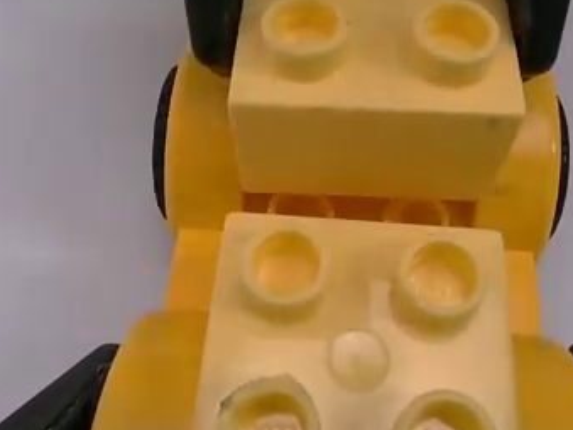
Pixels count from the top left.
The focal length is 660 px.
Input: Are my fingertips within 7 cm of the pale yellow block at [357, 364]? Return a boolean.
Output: true
